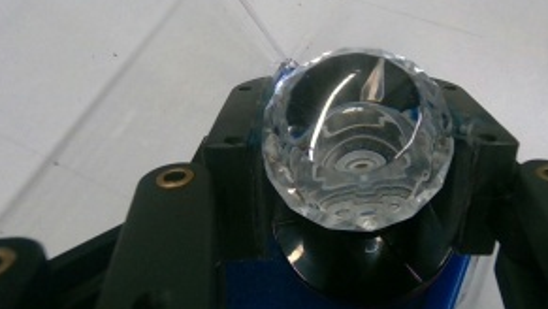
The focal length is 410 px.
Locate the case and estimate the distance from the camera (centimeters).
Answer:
(113, 55), 19.1 centimeters

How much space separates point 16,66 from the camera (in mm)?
199

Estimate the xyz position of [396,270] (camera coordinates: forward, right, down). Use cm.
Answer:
(9.5, 2.9, 2.8)

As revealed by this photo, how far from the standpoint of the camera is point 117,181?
0.17 metres

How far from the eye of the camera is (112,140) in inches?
6.81

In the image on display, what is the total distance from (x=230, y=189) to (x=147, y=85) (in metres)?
0.11

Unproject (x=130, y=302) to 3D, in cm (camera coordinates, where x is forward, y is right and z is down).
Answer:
(5.6, -1.8, 1.9)

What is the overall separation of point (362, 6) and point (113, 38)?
0.12 metres

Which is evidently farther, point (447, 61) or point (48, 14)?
point (48, 14)

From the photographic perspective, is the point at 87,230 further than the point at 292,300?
Yes

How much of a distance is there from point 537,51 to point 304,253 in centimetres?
12.9

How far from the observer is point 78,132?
17.8cm

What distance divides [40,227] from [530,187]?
0.535ft

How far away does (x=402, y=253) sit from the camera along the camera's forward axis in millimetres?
96

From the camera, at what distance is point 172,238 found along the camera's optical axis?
0.07 m

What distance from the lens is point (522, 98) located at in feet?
0.48

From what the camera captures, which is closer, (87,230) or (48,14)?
(87,230)

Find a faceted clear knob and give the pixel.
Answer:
(358,140)

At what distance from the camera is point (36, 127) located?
183 millimetres
